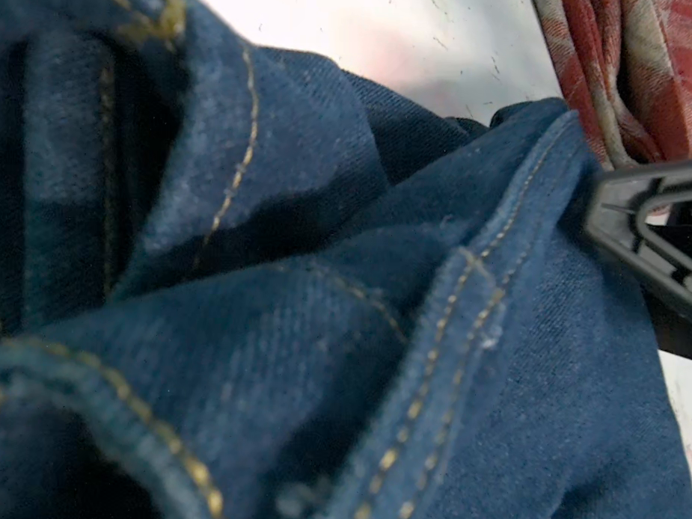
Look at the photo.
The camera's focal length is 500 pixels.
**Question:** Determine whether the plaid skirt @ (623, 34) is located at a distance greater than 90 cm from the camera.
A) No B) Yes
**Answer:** A) No

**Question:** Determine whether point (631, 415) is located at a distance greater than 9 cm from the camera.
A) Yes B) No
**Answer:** A) Yes

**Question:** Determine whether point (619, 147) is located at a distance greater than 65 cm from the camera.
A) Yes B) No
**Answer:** B) No

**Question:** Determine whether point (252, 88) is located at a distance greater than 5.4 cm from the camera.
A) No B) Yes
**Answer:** B) Yes

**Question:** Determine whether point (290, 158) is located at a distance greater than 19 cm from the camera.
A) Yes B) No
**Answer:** B) No

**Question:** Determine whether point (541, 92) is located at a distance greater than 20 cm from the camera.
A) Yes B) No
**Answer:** A) Yes

